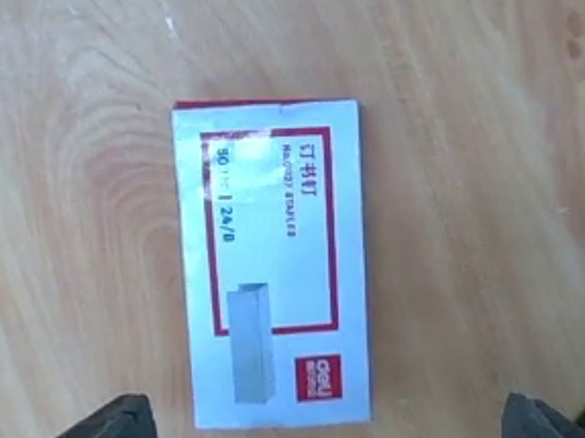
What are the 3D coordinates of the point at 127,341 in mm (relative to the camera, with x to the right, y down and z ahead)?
(-37, 28, 199)

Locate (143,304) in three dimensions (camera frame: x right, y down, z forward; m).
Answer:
(-0.033, 0.020, 0.199)

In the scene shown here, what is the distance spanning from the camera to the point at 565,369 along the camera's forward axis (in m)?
0.200

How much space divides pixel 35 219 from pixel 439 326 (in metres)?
0.094

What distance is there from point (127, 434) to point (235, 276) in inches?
2.56

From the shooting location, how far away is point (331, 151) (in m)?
0.185

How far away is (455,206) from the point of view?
19.7 cm

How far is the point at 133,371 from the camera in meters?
0.200

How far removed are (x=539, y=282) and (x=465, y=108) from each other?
0.043 meters

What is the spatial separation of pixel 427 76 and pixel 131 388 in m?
0.097

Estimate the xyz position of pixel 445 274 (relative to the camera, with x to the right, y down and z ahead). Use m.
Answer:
(0.035, 0.013, 0.198)

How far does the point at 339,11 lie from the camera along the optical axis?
0.637ft

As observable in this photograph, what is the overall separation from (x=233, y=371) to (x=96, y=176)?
53 mm

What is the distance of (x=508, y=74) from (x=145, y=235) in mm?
88

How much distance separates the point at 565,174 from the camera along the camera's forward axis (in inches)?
7.76

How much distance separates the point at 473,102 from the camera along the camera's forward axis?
19.6 centimetres

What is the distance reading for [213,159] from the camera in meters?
0.183

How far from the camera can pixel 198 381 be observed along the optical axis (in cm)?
18.9
